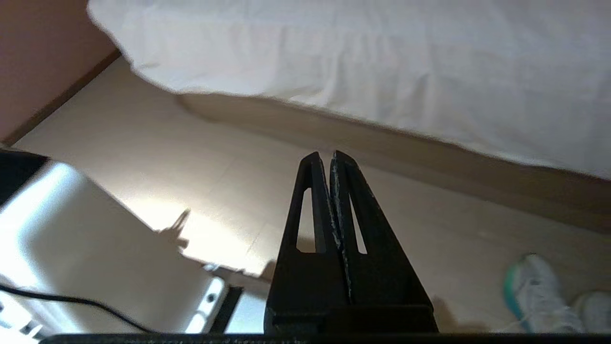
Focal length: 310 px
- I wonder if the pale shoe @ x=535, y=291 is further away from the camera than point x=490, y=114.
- yes
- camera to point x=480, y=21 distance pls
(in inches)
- 20.9 in
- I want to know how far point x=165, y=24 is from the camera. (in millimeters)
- 872 mm
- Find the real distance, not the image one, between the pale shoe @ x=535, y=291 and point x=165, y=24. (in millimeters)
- 1210 mm
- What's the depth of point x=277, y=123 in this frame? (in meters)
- 1.119 m
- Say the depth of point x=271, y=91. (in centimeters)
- 83.6 cm
